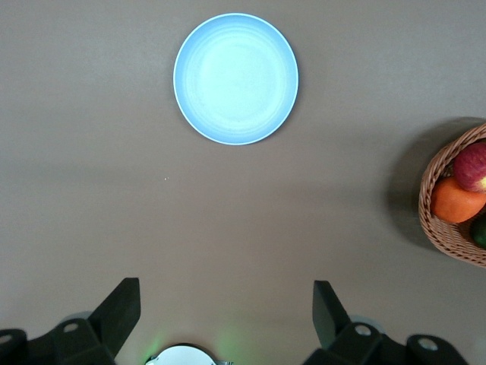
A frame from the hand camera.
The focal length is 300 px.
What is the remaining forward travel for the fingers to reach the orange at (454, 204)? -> Around 11.5 in forward.
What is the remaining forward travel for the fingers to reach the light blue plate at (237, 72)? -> Around 13.2 in forward.
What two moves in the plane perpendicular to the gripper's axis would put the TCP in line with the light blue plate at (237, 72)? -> Move 0.1 in left and 8.6 in up.
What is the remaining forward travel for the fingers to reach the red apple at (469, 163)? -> Around 10.2 in forward.
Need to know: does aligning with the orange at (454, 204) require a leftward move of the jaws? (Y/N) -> N
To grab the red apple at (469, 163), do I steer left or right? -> Right, I think.
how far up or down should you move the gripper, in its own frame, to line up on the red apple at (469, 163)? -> Move the gripper 2.8 in up.
